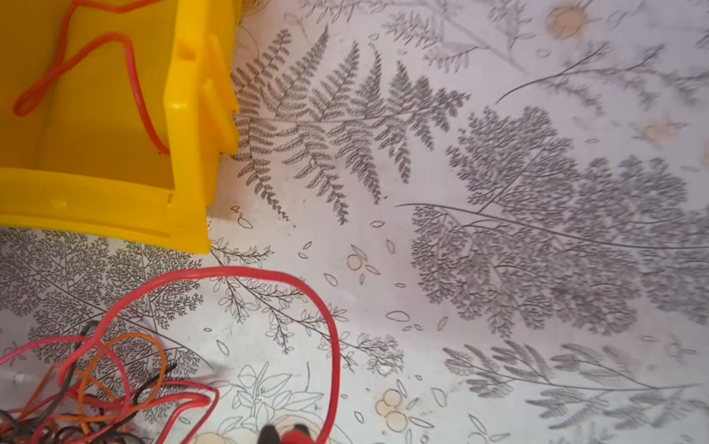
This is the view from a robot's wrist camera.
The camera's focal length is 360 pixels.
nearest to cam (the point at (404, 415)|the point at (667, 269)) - the point at (404, 415)
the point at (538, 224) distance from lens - 7.7 in
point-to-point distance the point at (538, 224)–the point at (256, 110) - 6.0 in
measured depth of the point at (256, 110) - 7.5 in
